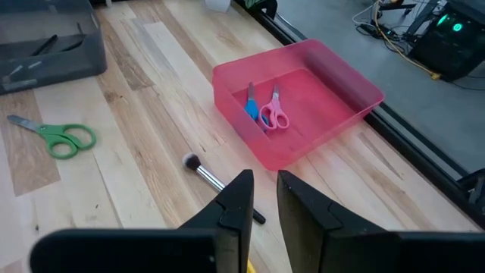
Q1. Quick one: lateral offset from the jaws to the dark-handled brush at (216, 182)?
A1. Left by 4.7 centimetres

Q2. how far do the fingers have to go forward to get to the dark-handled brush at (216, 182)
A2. Approx. 20.3 centimetres

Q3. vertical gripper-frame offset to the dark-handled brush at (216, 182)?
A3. Down by 12.2 centimetres

